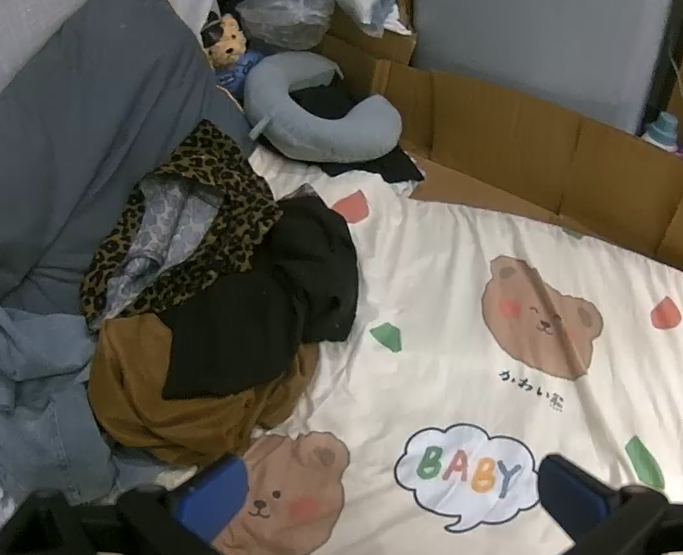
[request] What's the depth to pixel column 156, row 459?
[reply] About 53.9 cm from the camera.
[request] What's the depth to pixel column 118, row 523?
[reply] About 8.1 cm from the camera.
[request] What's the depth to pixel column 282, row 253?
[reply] About 67.4 cm from the camera.
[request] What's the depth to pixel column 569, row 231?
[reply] About 77.6 cm from the camera.
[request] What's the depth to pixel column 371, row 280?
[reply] About 73.0 cm from the camera.
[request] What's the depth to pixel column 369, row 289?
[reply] About 72.0 cm from the camera.
